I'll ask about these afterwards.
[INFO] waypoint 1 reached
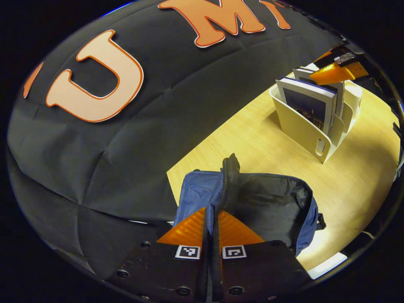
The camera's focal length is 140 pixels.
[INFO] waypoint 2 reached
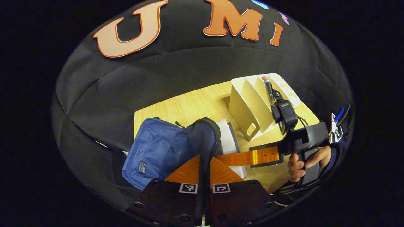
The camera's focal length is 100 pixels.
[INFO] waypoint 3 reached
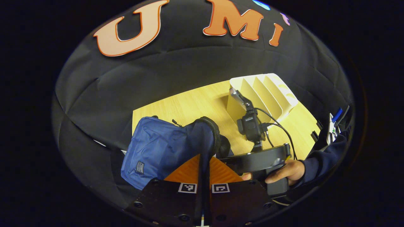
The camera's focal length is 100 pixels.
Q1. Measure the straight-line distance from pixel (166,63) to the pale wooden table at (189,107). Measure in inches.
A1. Approximately 11.9 in

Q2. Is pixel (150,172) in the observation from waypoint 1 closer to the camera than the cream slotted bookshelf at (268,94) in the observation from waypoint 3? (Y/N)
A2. N

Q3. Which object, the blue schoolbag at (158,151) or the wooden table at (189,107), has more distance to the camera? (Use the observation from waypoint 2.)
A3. The wooden table

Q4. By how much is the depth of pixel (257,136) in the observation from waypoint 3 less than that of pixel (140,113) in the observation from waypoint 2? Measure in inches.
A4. 15.5 in

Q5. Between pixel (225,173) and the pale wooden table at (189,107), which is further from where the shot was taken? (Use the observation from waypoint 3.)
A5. The pale wooden table at (189,107)

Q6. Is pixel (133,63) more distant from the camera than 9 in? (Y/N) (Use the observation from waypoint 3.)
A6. Y

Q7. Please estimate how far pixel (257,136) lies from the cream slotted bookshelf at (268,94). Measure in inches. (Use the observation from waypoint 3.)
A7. Approximately 13.0 in

